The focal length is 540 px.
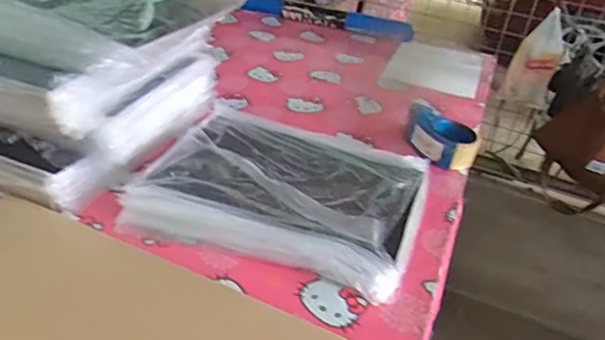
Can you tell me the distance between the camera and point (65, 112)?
708 millimetres

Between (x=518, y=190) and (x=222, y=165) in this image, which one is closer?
(x=222, y=165)

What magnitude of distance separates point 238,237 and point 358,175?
0.23 metres

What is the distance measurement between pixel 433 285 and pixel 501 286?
1219 mm

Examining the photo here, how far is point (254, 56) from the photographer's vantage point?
53.84 inches

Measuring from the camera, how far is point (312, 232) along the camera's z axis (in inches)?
28.12

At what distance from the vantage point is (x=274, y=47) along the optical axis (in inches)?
57.30

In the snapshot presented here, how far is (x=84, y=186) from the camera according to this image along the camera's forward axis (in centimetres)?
77.5

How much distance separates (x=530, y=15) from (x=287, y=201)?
1.09 metres

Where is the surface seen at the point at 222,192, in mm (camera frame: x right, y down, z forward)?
(-114, 33, 771)

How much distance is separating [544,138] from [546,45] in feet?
0.92

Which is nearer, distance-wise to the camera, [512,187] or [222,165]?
[222,165]

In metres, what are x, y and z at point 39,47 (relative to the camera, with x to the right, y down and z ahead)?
(-0.347, -0.162, 0.716)

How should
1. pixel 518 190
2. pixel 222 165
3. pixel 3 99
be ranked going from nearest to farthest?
pixel 3 99 < pixel 222 165 < pixel 518 190

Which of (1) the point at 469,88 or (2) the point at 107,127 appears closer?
(2) the point at 107,127

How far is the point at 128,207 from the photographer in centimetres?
74.4

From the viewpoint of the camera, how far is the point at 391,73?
139.0 centimetres

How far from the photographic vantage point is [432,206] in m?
0.86

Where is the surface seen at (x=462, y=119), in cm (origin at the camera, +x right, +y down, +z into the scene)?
(35.7, -11.2, 121.3)

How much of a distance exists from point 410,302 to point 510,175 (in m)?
1.11

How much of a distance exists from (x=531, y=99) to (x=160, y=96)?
1.07m

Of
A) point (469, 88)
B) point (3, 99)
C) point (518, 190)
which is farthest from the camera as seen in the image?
point (518, 190)

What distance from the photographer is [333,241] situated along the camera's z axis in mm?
699
